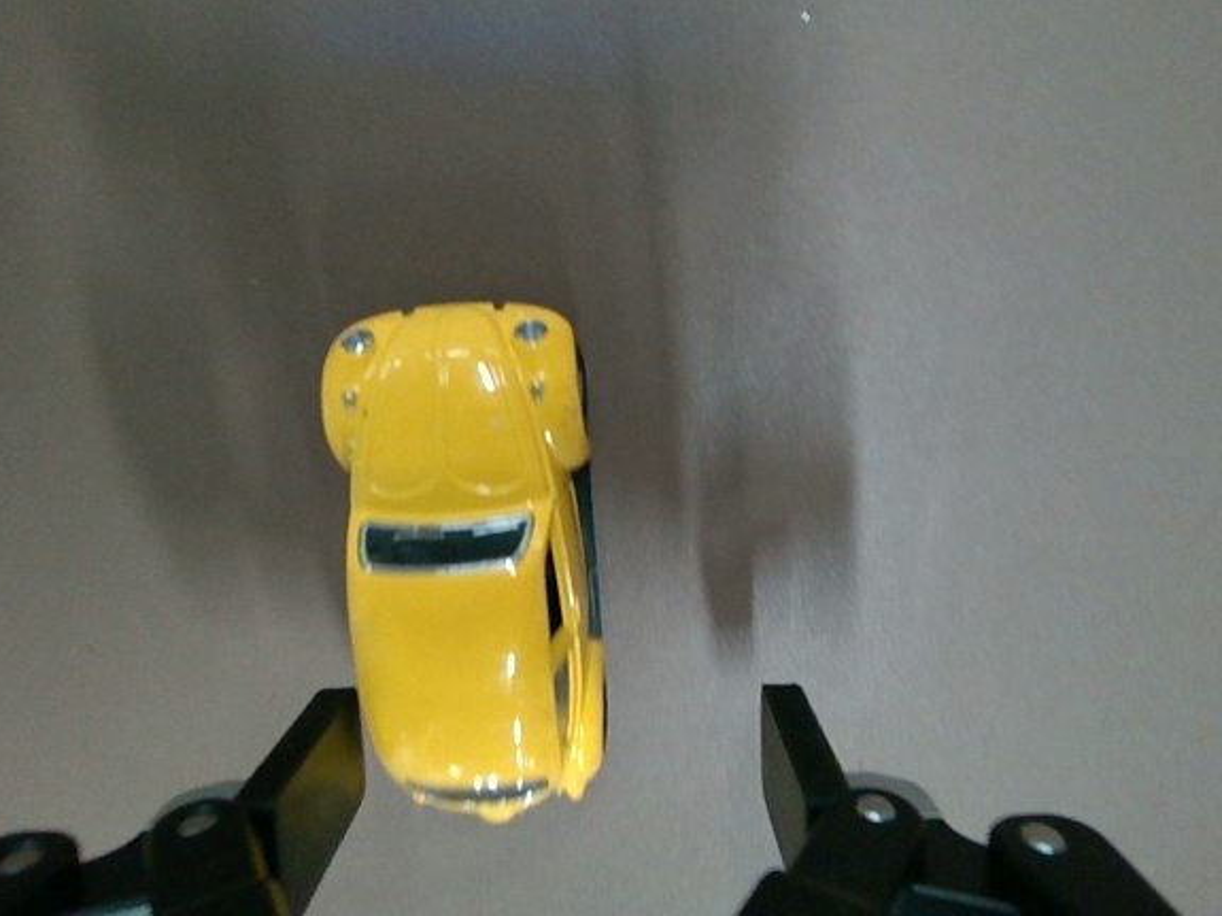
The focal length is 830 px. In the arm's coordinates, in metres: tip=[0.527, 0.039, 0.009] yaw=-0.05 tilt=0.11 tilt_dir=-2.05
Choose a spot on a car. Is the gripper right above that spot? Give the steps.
Car: at (472, 585)
Where the gripper would land: (563, 708)
Offset right in the picture ≈ -0.009 m
Offset up in the picture ≈ 0.041 m
Picture right, in the arm's axes = (cos(yaw), sin(yaw)) = (cos(-0.05), sin(-0.05)) = (0.999, -0.050)
Picture up, in the arm's axes = (-sin(yaw), cos(yaw)) = (0.050, 0.999)
Move = offset right × picture right + offset up × picture up = -0.009 × (0.999, -0.050) + 0.041 × (0.050, 0.999) = (-0.007, 0.041) m
New position = tip + move = (0.527, 0.039) + (-0.007, 0.041) = (0.520, 0.080) m
Distance to move = √((-0.007)² + 0.041²) = 0.042 m
Lined up (within 0.02 m)? 0.042 ≥ 0.02, so no
